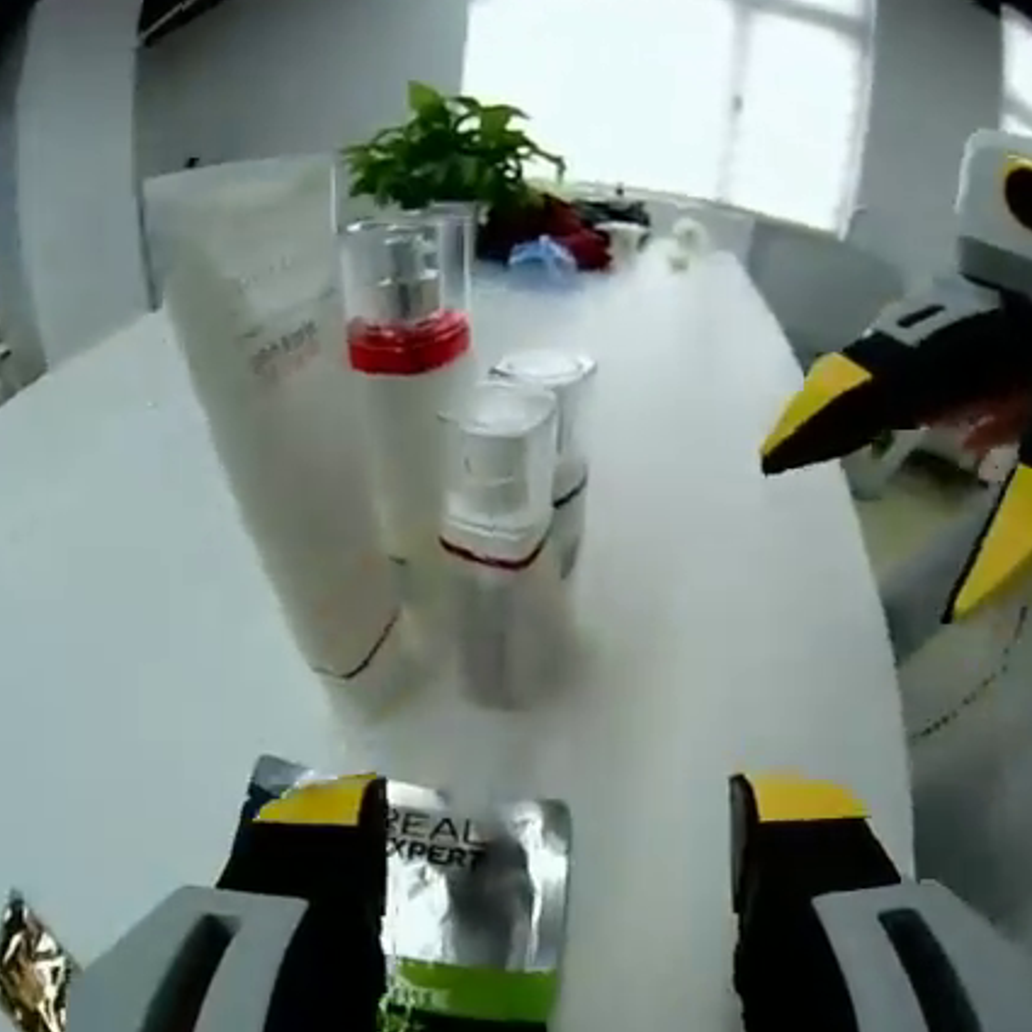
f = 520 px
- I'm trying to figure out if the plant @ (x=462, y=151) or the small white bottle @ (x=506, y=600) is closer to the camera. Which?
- The small white bottle.
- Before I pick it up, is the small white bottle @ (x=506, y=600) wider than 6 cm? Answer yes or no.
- No.
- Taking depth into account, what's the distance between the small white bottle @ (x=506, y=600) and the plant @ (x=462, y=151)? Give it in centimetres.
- 91.2 cm.
